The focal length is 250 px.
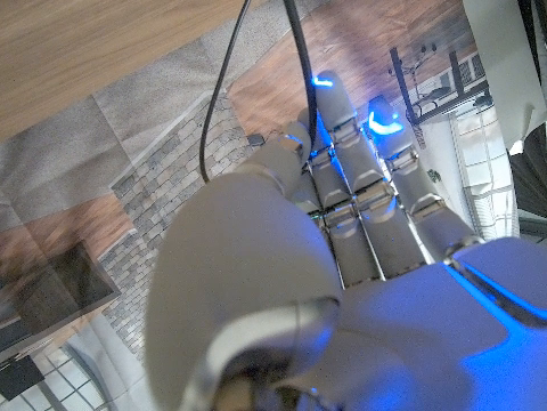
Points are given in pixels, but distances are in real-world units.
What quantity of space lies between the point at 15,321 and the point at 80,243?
188 mm

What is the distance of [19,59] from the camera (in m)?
0.35

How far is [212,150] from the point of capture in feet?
1.82

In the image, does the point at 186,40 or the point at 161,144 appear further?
the point at 161,144

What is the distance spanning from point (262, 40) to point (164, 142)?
0.28 metres

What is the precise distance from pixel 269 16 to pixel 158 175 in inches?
14.71

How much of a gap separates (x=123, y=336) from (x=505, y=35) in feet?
6.19

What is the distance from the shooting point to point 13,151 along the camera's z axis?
0.51 meters

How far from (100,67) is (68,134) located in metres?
0.15

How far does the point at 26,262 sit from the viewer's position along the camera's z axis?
528 millimetres

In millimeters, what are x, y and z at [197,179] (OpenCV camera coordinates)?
(-157, -49, 555)

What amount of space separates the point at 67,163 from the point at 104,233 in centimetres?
13.4

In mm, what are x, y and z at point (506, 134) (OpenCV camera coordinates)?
(1257, -353, 1259)

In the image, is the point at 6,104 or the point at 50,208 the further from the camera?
the point at 50,208

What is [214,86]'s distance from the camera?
544 mm

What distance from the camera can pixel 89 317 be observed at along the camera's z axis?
544mm

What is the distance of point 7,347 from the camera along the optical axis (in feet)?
1.77

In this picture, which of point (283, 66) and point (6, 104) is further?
point (283, 66)

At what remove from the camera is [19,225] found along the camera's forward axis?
0.52 metres

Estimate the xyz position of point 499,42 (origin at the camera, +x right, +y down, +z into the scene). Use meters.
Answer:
(1.122, -0.739, 1.180)

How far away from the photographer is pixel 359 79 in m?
0.58

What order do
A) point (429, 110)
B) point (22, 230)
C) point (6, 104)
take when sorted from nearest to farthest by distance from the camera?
point (6, 104) < point (22, 230) < point (429, 110)

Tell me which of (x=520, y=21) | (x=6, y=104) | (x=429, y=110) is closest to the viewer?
(x=6, y=104)
